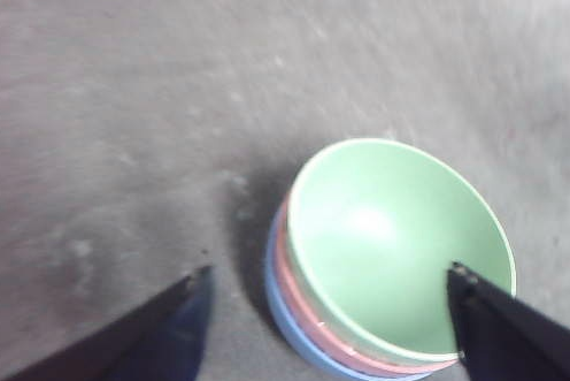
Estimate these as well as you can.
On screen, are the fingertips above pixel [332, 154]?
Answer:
No.
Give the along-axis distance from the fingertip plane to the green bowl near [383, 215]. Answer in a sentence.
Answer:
Counting only the direction the gripper points, the green bowl near [383, 215] is ahead of the jaw tips by 254 millimeters.
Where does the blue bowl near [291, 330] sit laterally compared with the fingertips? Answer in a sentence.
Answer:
To line the gripper up with the blue bowl near [291, 330], it needs to move 24 millimeters to the left.
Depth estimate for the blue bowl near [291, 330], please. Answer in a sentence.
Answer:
Seen from the camera, the blue bowl near [291, 330] lies at a depth of 315 millimeters.
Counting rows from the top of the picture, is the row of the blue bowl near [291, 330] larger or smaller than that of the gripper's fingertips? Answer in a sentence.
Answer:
The row number is larger for the blue bowl near [291, 330].
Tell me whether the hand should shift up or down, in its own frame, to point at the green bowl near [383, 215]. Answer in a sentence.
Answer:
To aim directly at the green bowl near [383, 215], the end effector must shift, in its own frame, down.
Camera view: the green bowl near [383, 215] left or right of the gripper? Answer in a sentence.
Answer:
To grasp the green bowl near [383, 215], the jaws have to slide right.
